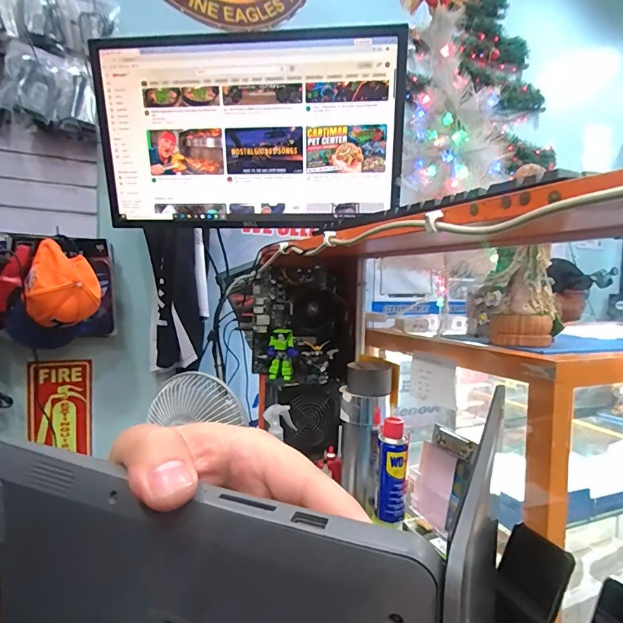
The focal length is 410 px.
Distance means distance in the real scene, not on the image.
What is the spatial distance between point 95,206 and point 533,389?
1.30 metres

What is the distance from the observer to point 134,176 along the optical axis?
0.81 metres

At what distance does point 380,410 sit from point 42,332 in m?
0.98

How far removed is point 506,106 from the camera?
72.61 inches

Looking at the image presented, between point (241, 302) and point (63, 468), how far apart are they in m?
0.70

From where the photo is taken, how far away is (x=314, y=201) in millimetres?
790

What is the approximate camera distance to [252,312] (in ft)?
2.84

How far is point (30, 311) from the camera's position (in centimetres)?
108.5

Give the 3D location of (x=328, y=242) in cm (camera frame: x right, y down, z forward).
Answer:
(2.3, -9.6, 57.4)

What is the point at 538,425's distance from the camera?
517 mm

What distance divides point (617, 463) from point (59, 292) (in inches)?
51.06

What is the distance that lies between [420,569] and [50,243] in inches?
47.89

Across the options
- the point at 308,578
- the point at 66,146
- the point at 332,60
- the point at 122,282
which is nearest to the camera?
the point at 308,578

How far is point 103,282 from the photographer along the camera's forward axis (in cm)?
119.1

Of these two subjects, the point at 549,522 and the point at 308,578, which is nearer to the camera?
the point at 308,578

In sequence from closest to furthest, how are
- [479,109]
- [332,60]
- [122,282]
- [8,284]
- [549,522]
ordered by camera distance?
[549,522] < [332,60] < [479,109] < [8,284] < [122,282]

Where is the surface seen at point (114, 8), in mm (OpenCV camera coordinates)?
(-583, -898, 1219)

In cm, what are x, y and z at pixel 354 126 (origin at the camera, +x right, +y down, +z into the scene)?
(7.8, -33.3, 74.1)

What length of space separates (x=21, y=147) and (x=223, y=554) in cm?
140.5

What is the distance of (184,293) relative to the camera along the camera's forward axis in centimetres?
128.4

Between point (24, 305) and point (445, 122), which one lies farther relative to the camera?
point (24, 305)

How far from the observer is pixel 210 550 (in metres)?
0.16

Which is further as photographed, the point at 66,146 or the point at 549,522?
the point at 66,146
